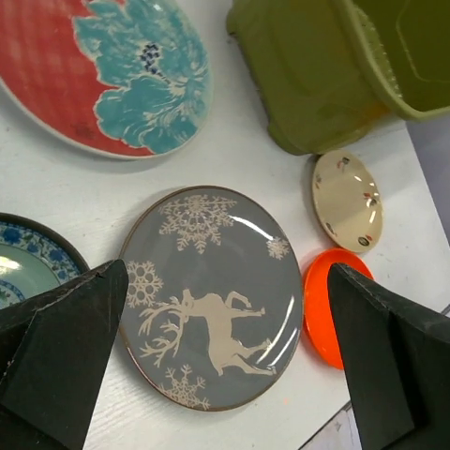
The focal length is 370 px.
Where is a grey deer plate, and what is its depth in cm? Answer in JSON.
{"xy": [211, 323], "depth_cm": 35.7}
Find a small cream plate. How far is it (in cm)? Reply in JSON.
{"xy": [346, 199], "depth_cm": 53.7}
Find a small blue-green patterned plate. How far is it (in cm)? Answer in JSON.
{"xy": [5, 258], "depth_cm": 27.2}
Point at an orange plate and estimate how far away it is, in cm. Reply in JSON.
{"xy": [317, 311], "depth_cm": 44.7}
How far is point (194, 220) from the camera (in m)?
0.367
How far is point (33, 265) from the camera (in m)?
0.282
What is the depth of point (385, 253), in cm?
57.4
